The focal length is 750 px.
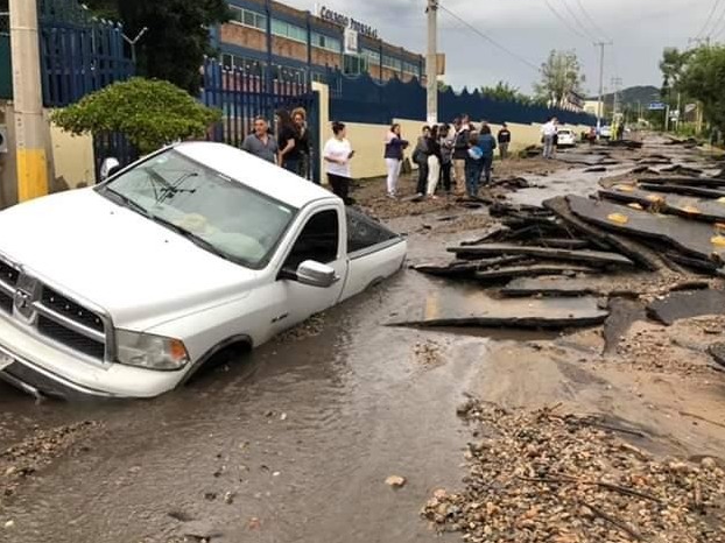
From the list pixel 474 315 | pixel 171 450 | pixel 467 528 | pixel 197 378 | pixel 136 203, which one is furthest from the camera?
pixel 474 315

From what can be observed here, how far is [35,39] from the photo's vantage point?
24.8ft

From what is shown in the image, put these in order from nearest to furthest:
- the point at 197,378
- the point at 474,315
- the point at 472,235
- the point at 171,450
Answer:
the point at 171,450
the point at 197,378
the point at 474,315
the point at 472,235

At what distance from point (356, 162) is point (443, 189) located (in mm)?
4058

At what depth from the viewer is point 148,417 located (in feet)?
14.5

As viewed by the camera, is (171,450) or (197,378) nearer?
(171,450)

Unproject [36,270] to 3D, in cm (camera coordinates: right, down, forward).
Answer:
(-198, 0, 455)

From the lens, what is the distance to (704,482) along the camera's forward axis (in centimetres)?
365

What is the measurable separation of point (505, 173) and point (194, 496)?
2259 cm

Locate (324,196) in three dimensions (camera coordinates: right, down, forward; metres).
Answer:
(-0.33, -0.65, 6.42)

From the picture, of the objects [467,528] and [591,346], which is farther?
[591,346]

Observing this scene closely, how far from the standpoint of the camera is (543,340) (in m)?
6.45

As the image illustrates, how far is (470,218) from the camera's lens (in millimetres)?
13578

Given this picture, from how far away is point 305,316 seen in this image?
6259 mm

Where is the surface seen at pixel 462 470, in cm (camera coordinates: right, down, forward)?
(51, 101, 381)

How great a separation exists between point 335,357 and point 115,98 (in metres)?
5.74

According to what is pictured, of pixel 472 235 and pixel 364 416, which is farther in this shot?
pixel 472 235

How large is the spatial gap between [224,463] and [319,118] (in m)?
15.6

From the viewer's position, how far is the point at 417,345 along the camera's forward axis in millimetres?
6258

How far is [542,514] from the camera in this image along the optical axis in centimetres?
327

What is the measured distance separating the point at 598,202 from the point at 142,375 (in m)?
8.95

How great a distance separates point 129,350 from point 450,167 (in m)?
14.2

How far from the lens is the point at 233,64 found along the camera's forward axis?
1565 centimetres
